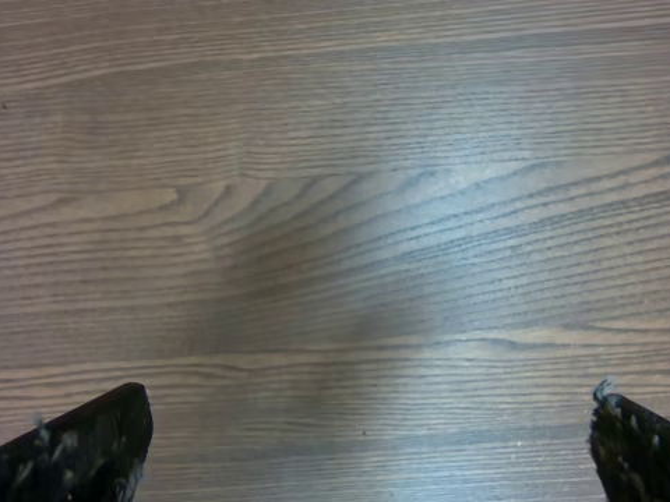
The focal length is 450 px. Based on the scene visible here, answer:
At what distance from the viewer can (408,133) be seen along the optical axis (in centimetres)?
32.3

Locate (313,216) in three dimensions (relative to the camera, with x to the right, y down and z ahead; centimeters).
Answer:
(-1.5, -2.5, 33.0)

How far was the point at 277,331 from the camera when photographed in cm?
33.4

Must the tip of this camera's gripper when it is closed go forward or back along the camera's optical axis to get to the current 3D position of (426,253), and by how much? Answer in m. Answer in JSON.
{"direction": "forward", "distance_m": 0.228}

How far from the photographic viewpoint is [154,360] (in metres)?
0.343

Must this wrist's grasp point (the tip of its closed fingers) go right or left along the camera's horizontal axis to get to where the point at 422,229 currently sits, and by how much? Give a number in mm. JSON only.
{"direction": "right", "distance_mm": 55}

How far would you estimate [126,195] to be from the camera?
13.51 inches

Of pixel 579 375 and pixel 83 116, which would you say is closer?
pixel 579 375

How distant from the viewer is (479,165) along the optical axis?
318mm

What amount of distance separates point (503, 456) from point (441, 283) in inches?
5.32

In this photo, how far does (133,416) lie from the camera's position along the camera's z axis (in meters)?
0.092

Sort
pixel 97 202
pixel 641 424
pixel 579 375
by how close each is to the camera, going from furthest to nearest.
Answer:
pixel 97 202 > pixel 579 375 > pixel 641 424

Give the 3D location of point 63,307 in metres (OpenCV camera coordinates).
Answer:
(-0.197, 0.041, 0.349)

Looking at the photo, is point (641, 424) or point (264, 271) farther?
point (264, 271)

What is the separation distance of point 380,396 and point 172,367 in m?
0.153

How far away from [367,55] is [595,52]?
0.165 meters

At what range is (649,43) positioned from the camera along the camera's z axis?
12.03 inches

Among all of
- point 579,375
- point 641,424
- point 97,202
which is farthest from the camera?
point 97,202

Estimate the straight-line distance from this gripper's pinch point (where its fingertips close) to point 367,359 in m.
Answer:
0.238

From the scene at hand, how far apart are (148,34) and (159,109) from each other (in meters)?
0.055

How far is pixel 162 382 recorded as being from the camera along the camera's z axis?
13.49 inches

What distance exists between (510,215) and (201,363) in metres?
0.248

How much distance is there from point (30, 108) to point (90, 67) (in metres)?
0.053

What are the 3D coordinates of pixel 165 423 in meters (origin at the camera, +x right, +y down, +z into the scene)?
(-0.123, 0.126, 0.343)

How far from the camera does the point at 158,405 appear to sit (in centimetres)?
34.3

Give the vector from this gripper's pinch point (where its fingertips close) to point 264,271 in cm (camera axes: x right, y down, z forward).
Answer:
(-5.8, -1.9, 23.9)
